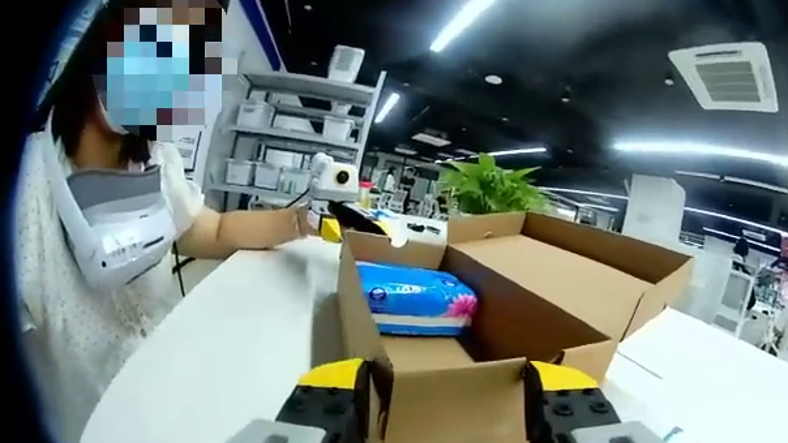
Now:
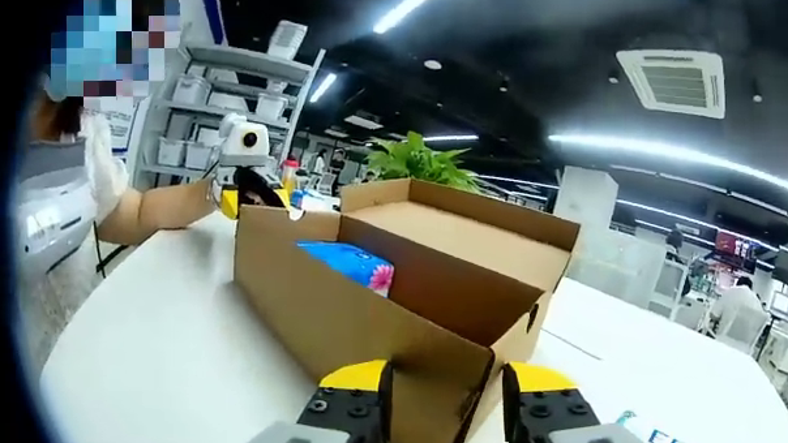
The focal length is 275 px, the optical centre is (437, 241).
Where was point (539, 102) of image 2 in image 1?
[601, 110]
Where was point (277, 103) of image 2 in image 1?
[343, 125]
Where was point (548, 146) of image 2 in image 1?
[614, 155]
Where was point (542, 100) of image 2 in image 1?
[603, 108]
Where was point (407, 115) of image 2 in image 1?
[474, 130]
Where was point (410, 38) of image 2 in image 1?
[467, 54]
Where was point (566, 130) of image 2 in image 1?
[630, 138]
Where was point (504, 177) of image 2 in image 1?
[573, 189]
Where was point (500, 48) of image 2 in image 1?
[556, 59]
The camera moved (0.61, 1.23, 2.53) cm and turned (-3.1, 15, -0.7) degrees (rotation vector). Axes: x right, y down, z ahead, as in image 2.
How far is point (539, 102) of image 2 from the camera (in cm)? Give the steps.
In image 1: (601, 110)
Lens distortion: too large to triangulate
Depth ~ 310.9 cm
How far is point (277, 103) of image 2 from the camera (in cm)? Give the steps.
In image 1: (343, 125)
Lens distortion: too large to triangulate
Depth ~ 198.7 cm
